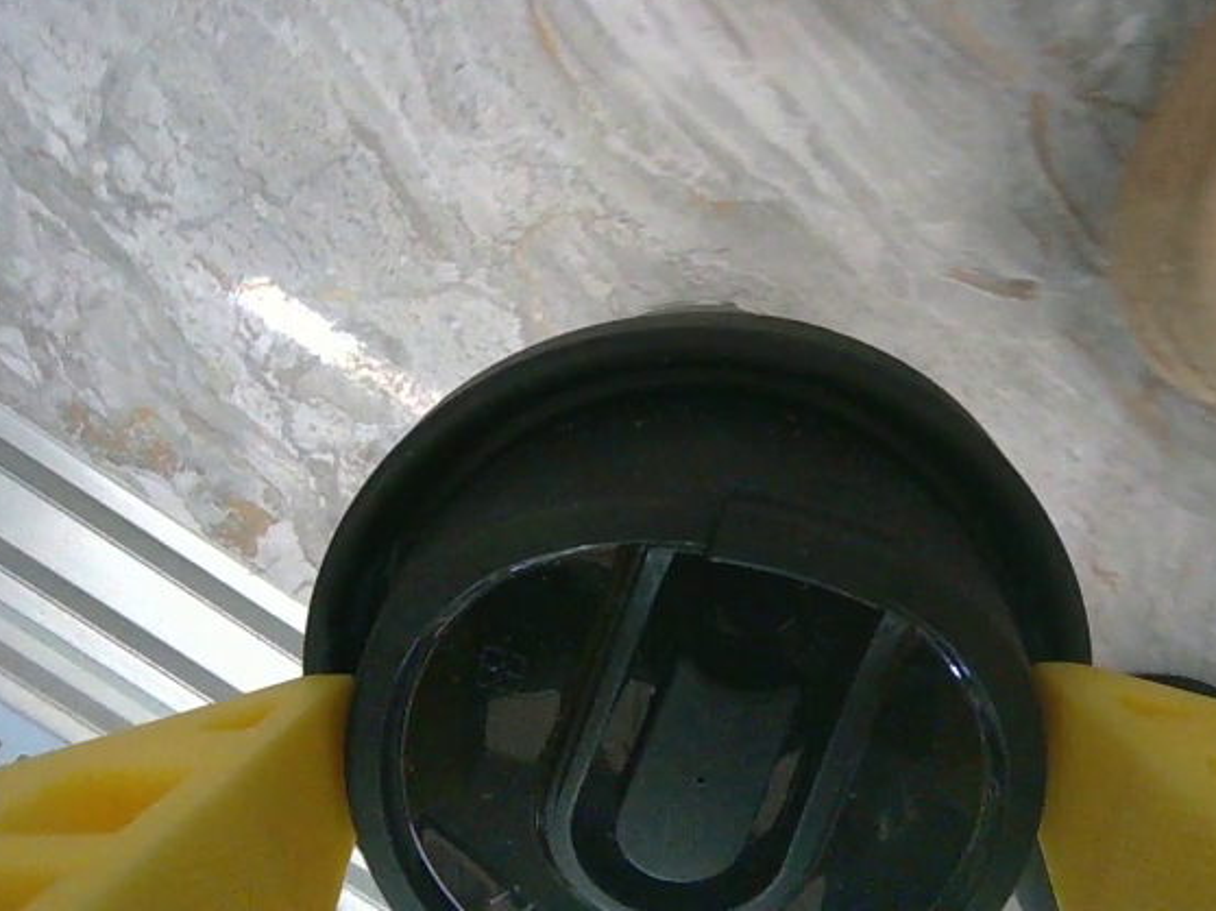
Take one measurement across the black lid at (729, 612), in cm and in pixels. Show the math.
Physical size ≈ 8.8 cm
Edge pixels: (314, 612), (1081, 612)
Size in pixels = 1081 - 314 = 767 px
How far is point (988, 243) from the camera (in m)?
0.229
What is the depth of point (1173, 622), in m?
0.245
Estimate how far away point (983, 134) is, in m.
0.223
